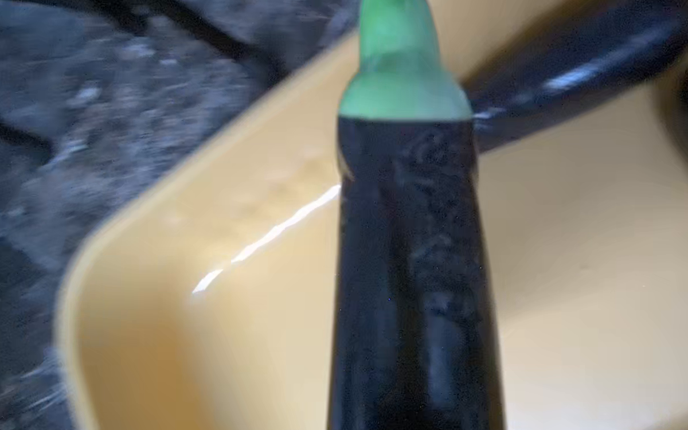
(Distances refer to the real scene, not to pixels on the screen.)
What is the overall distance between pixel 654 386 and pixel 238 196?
8.95 inches

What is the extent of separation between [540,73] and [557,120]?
0.077 feet

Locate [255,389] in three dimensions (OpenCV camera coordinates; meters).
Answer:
(-0.053, 0.101, 0.246)

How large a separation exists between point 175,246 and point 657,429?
267 millimetres

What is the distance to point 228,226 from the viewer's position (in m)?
0.238

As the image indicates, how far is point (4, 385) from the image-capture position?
339 millimetres

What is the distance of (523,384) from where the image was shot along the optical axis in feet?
0.604

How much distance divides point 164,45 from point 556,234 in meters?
0.289

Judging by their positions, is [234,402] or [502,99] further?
[234,402]

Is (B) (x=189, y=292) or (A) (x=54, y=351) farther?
(A) (x=54, y=351)

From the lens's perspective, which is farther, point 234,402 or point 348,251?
point 234,402

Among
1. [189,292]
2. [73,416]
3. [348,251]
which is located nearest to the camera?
[348,251]

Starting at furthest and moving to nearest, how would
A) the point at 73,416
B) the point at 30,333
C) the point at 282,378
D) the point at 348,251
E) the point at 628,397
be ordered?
the point at 30,333
the point at 73,416
the point at 282,378
the point at 628,397
the point at 348,251

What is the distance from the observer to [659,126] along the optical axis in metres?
0.169

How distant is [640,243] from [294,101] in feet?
0.574

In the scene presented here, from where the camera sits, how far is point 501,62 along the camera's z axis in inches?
6.84

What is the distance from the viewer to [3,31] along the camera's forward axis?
37.7 cm

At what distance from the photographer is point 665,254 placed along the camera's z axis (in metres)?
0.163

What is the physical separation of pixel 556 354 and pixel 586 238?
0.058m

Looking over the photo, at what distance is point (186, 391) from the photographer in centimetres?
24.3

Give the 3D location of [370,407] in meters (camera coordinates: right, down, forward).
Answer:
(0.005, 0.031, 0.065)

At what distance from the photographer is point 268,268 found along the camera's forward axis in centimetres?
25.2

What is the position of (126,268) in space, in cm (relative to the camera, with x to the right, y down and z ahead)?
(-11.4, 2.8, 22.9)
